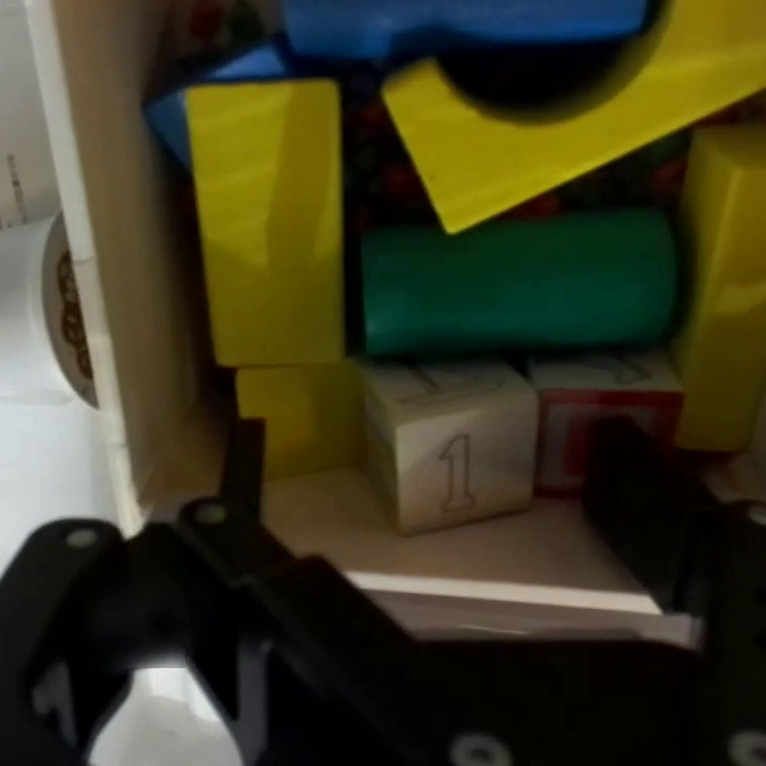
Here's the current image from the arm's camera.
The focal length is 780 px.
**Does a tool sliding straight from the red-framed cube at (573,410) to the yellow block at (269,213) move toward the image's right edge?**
no

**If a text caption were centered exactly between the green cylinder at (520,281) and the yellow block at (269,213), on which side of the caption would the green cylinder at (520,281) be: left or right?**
right

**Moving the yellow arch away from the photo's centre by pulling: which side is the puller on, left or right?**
right

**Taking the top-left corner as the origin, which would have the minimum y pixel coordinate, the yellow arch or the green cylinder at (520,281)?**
the yellow arch

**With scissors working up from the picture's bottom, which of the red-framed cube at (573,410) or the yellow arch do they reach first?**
the red-framed cube

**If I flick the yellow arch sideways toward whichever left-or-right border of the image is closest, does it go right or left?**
right

